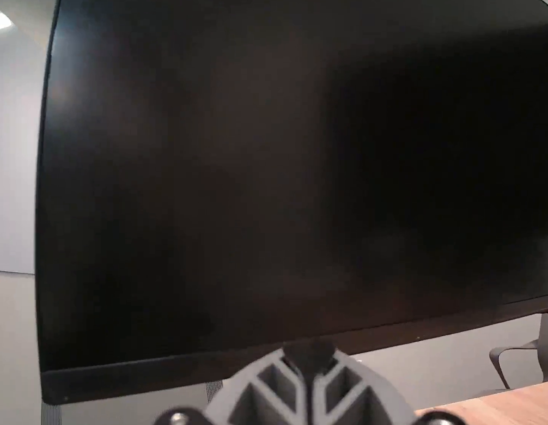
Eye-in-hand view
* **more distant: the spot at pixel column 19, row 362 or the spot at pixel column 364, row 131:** the spot at pixel column 19, row 362
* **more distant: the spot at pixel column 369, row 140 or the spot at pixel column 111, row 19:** the spot at pixel column 369, row 140
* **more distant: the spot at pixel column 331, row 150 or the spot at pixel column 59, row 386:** the spot at pixel column 331, row 150
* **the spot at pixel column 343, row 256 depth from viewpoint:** 16.1 cm
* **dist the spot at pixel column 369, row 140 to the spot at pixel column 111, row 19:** 12.5 cm
